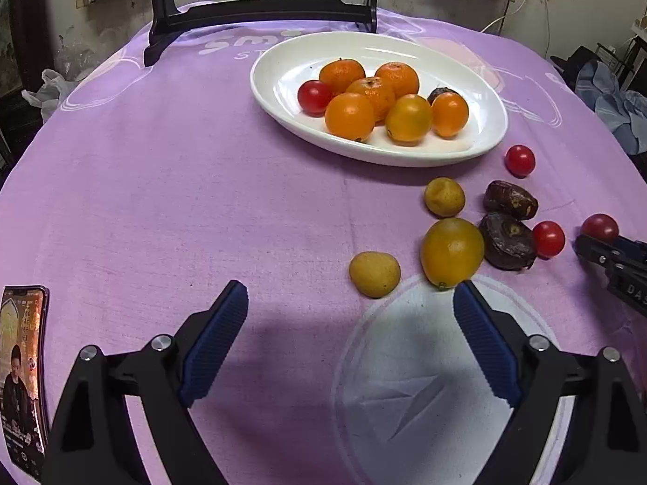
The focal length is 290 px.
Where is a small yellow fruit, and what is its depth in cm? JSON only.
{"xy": [374, 274], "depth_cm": 14.4}
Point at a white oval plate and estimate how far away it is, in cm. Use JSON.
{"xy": [280, 83], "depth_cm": 26.4}
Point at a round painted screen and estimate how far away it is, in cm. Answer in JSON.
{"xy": [261, 13], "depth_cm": 35.5}
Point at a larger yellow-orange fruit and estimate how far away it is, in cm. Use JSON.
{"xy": [452, 252], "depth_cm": 14.6}
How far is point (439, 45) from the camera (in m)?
0.390
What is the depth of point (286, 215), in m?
0.182
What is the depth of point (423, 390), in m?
0.125
